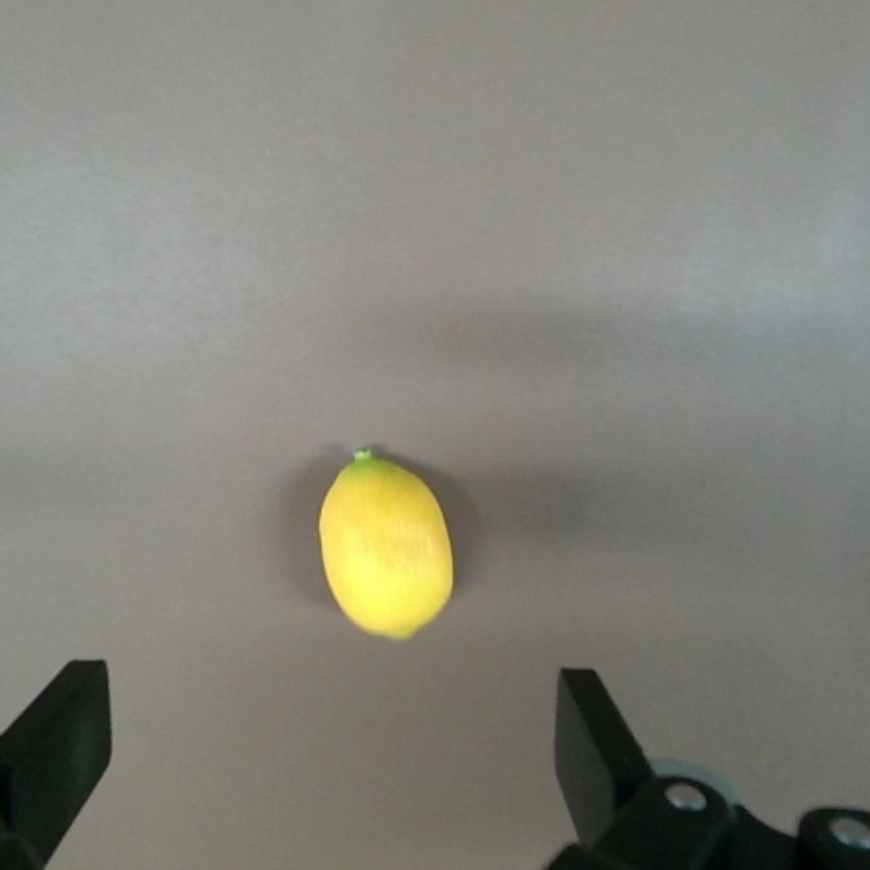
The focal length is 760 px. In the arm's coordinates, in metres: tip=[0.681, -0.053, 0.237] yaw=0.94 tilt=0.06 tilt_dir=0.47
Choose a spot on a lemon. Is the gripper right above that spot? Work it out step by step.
Lemon: pixel (383, 526)
Spot straight below the gripper: (338, 500)
Gap right in the picture ~ 0.020 m
Gap up in the picture ~ -0.011 m
Picture right, in the arm's axes = (cos(yaw), sin(yaw)) = (cos(0.94), sin(0.94)) = (0.590, 0.808)
Picture up, in the arm's axes = (-sin(yaw), cos(yaw)) = (-0.808, 0.590)
Move = gap right * picture right + gap up * picture up = 0.020 * (0.590, 0.808) + (-0.011) * (-0.808, 0.590) = (0.021, 0.010) m
New position = tip + move = (0.681, -0.053) + (0.021, 0.010) = (0.702, -0.043) m
Distance to move = sqrt(0.021**2 + 0.010**2) = 0.023 m
Lined up (within 0.02 m)? 0.023 >= 0.02, so no
